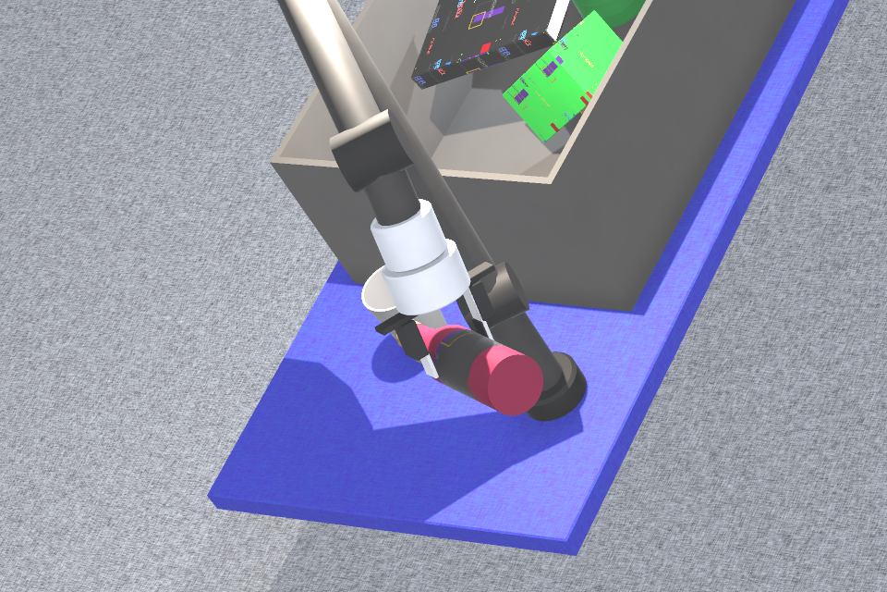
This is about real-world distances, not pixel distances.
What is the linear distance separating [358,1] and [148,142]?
44.2 centimetres

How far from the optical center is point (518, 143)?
13.933 ft

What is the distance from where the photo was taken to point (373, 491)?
3972 millimetres

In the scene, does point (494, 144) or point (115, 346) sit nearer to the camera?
point (494, 144)

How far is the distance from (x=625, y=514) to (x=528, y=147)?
1.000m

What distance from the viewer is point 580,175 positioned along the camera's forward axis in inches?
152.64

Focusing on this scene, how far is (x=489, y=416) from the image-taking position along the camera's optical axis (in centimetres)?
396.8

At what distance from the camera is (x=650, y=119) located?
13.046ft

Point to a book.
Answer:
(485, 35)

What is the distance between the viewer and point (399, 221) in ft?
11.149

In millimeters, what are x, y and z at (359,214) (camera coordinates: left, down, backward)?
(96, -94, -4078)

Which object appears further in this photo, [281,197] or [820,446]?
[281,197]

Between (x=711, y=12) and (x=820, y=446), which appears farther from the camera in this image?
(x=820, y=446)

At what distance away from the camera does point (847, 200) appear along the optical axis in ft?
17.414

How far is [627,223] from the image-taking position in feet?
12.982

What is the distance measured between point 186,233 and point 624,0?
181.5 cm

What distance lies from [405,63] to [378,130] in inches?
35.04

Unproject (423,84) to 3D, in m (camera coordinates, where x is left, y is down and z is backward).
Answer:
(0.023, -0.249, -4.170)
